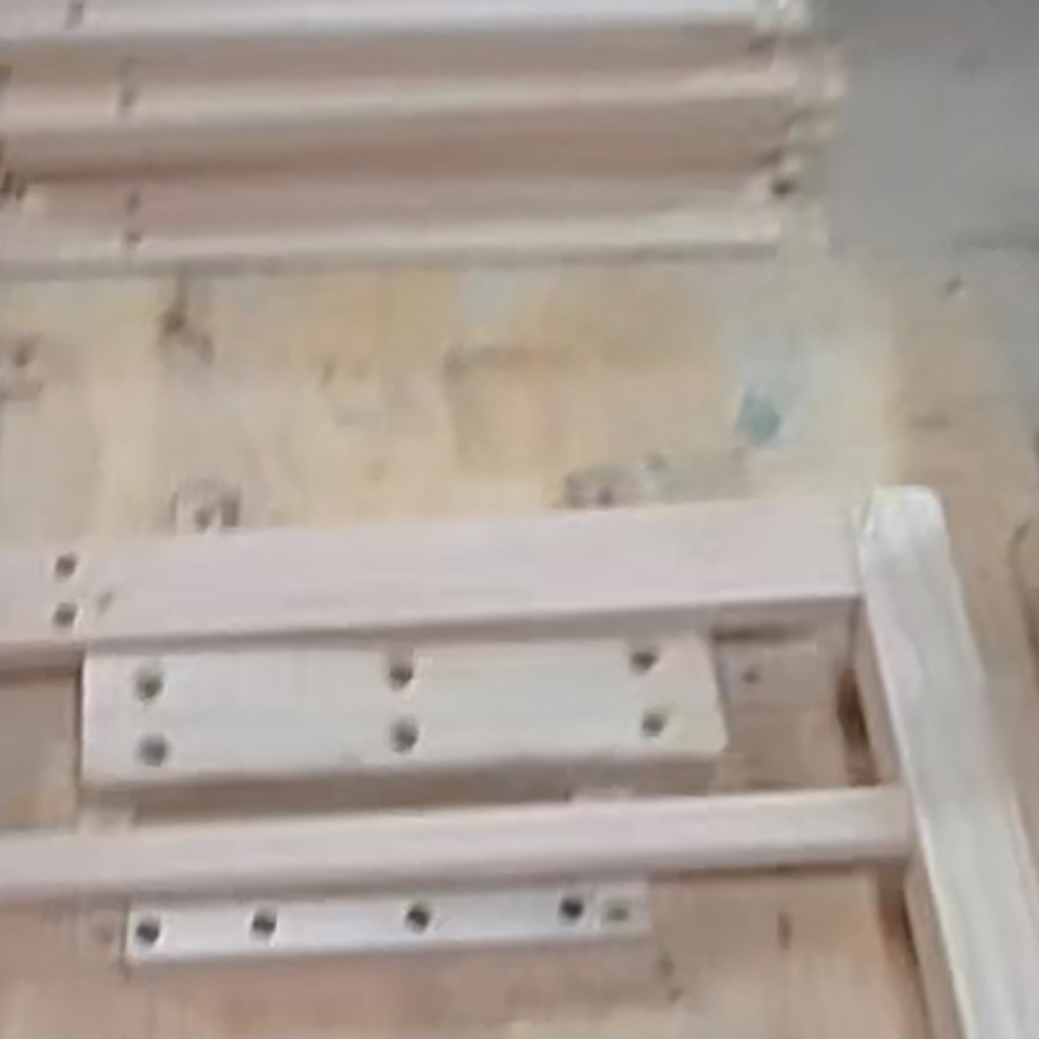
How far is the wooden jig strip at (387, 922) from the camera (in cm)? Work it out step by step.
Endpoints: (126, 936), (651, 913)
Real span: about 20.6 cm
Span in the image = sqrt((651 - 126)^2 + (936 - 913)^2) = 526 px
Focal length: about 1750 px
Distance from the camera = focal length * real span / span in the image = 1750 * 20.6 / 526 = 68.5 cm
